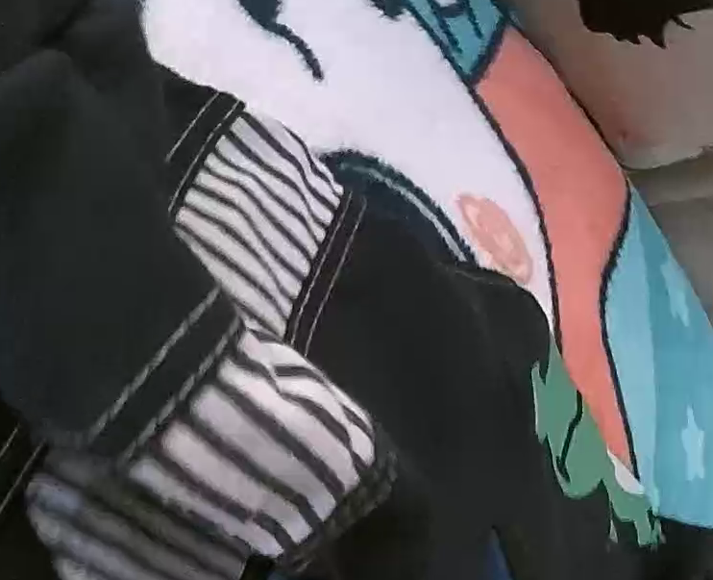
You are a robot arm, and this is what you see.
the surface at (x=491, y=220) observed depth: 23.5 cm
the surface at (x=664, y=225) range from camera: 41.0 cm
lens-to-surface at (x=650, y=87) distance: 26.6 cm
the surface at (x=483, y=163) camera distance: 23.8 cm
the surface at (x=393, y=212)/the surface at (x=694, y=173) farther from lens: The surface at (x=694, y=173)
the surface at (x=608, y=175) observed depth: 32.0 cm
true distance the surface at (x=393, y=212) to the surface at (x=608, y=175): 18.6 cm
